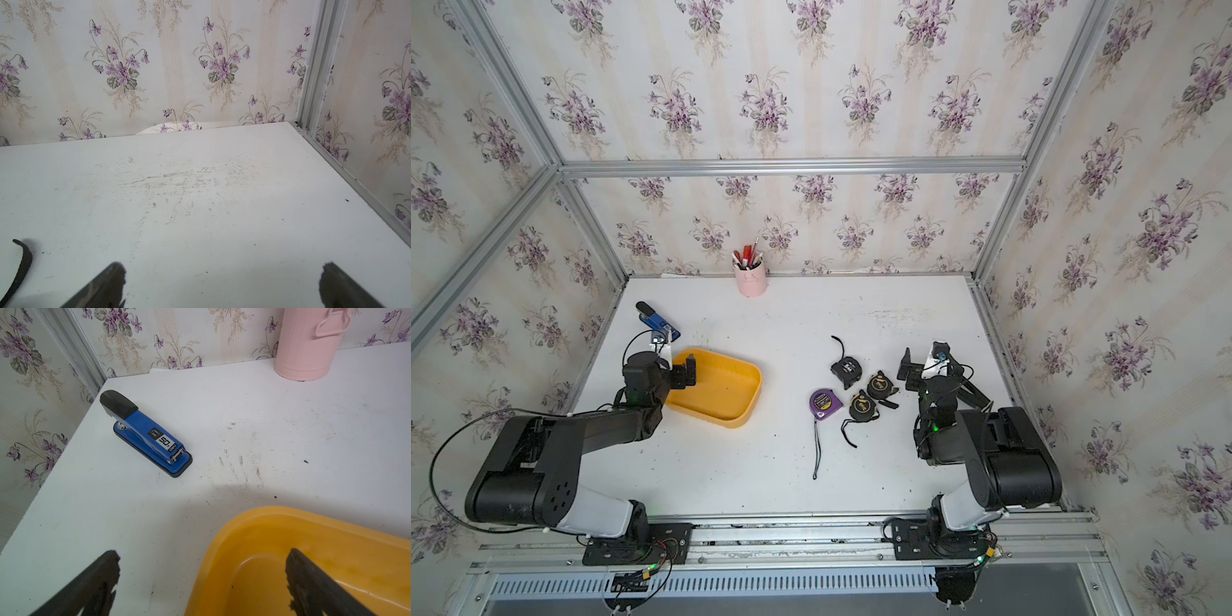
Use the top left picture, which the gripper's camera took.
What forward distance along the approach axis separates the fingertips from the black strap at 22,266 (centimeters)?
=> 7.8 centimeters.
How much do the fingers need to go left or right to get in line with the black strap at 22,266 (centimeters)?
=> Left by 20.8 centimeters.
